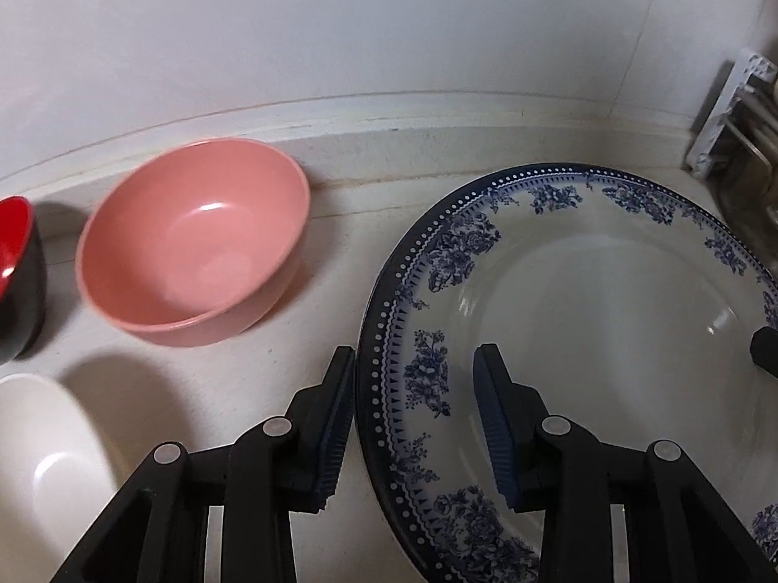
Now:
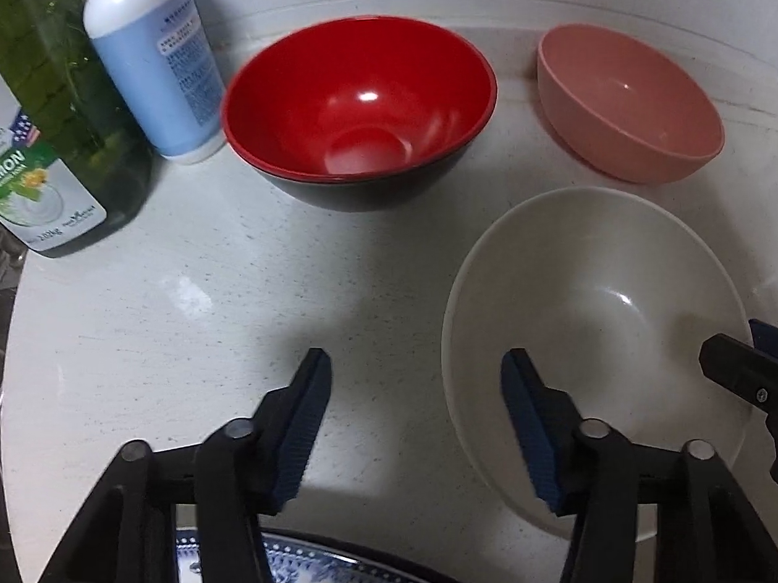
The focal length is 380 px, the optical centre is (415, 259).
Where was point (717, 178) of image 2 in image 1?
hidden
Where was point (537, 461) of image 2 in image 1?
on the gripper
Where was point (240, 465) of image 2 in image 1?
on the gripper
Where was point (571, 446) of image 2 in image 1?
on the gripper
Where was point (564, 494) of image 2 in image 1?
on the gripper
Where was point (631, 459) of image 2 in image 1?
on the gripper
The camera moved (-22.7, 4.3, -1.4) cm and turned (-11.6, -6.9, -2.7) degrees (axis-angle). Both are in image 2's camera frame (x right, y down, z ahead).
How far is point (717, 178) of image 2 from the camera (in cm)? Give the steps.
Same point in image 1: hidden, so can't triangulate
Depth by eye ≈ 21.9 cm
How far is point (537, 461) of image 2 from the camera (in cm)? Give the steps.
Same point in image 1: it moves with the camera, so can't triangulate
Depth by eye ≈ 7.6 cm
